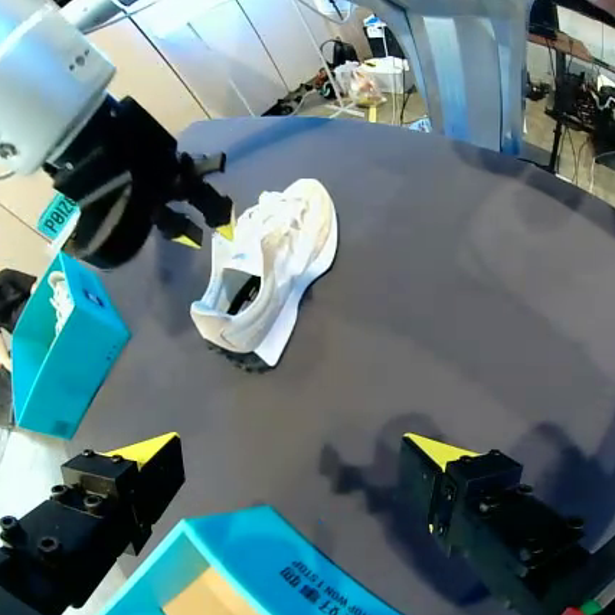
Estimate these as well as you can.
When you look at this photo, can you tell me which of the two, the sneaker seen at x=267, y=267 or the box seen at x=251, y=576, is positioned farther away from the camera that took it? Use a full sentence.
Measured from the camera, the farther of the sneaker seen at x=267, y=267 and the box seen at x=251, y=576 is the sneaker.
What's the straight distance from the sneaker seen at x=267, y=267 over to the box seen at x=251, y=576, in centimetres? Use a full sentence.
Between the sneaker seen at x=267, y=267 and the box seen at x=251, y=576, the distance is 30.1 cm.
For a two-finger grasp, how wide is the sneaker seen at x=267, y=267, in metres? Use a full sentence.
The physical width of the sneaker seen at x=267, y=267 comes out to 0.138 m.
